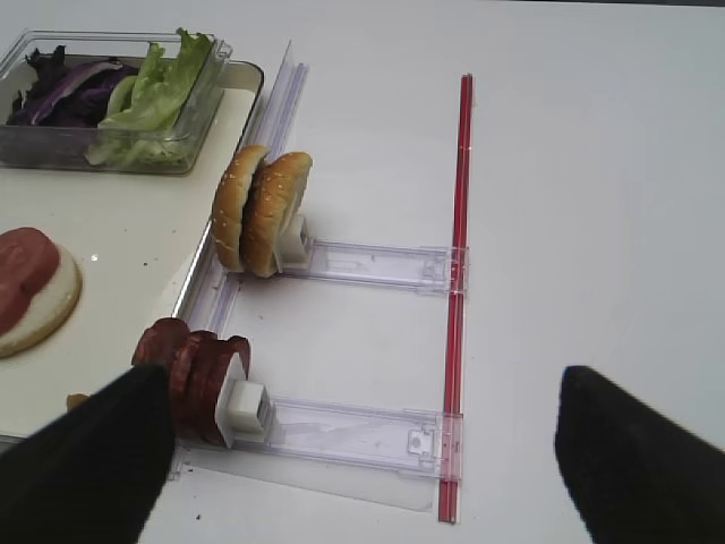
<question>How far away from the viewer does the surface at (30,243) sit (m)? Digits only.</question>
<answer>0.400</answer>
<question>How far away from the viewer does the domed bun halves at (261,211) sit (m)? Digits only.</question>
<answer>0.347</answer>
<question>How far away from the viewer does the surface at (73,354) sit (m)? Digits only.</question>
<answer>0.374</answer>
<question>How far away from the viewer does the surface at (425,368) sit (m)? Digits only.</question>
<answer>0.360</answer>
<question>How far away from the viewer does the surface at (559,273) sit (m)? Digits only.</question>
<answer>0.399</answer>
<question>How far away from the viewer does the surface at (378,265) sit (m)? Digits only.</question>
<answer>0.409</answer>
